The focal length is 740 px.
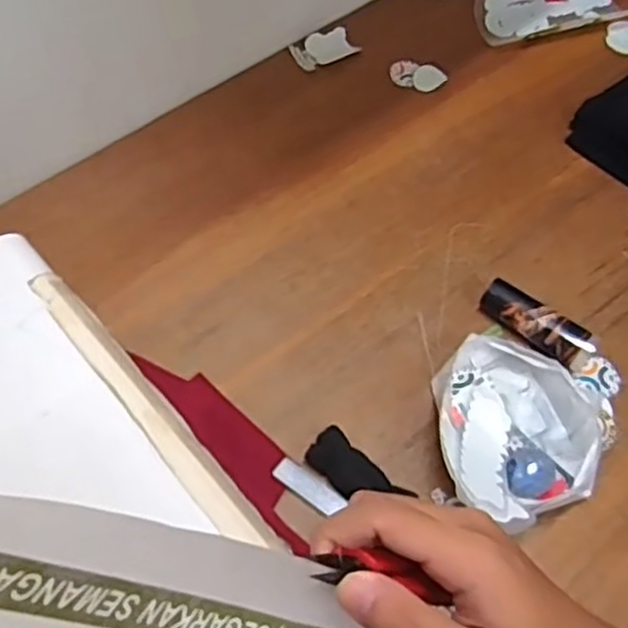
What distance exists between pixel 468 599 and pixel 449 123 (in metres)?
0.913

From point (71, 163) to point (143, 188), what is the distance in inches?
4.15

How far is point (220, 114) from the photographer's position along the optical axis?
43.28 inches

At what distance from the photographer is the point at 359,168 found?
3.421 feet

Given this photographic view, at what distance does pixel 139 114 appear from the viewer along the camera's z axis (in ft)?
3.472

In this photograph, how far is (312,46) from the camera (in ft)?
3.796

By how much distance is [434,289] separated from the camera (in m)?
0.948

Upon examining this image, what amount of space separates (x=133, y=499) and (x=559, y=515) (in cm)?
45.4

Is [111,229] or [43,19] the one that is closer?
[43,19]

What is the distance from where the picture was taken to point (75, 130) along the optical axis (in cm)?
100.3

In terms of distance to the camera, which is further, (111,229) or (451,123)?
(451,123)

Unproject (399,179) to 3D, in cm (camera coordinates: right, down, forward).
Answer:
(12.2, -19.3, 104.1)

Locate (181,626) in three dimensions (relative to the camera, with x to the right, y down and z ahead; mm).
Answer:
(-45, 106, 258)

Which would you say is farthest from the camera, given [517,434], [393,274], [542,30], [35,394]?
[542,30]

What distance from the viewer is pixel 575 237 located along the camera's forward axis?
1.003 metres

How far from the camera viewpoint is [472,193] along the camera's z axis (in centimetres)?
103.6

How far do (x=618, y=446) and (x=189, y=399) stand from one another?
1.616 feet

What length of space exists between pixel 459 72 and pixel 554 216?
0.302m

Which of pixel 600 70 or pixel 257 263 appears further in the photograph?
pixel 600 70

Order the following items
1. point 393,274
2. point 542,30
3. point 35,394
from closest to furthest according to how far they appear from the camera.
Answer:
point 35,394, point 393,274, point 542,30

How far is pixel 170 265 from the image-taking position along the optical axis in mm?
955

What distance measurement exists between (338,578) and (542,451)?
1.929ft

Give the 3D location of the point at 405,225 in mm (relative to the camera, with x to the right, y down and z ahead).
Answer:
(125, -121, 997)
